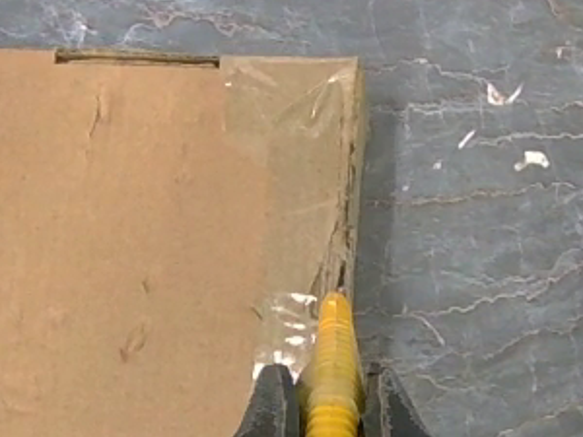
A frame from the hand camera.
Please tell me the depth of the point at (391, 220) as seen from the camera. 245 mm
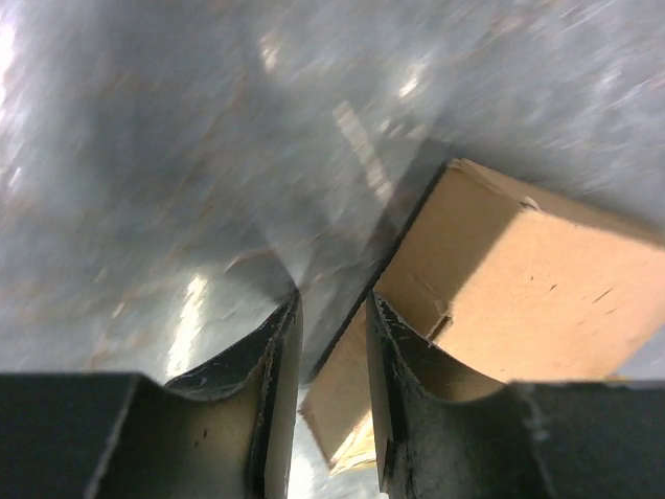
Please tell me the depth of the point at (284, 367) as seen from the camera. 99 mm
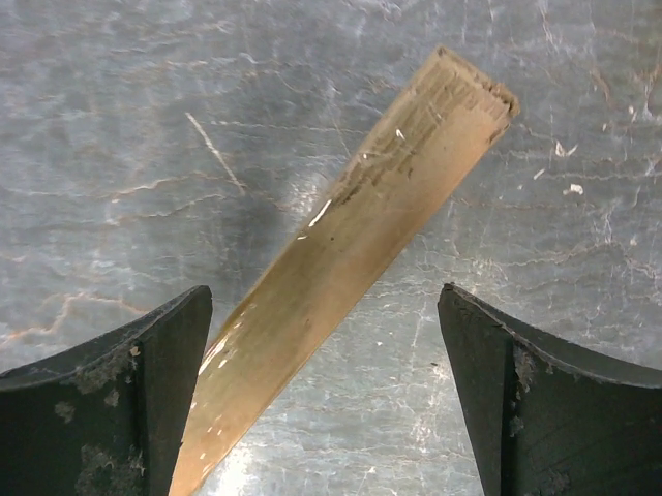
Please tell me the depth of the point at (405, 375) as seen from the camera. 275 mm
